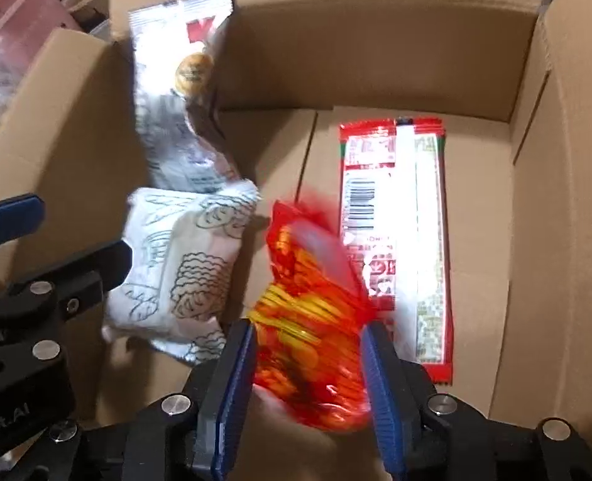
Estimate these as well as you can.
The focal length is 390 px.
* **farther from camera (the white bread packet at pixel (185, 269) vs the red-and-gold snack bag at pixel (311, 320)):** white bread packet
* **the silver pouch at pixel (179, 93) depth (m):** 0.169
* **the white bread packet at pixel (185, 269)–the spot at (288, 155) distance (m):** 0.093
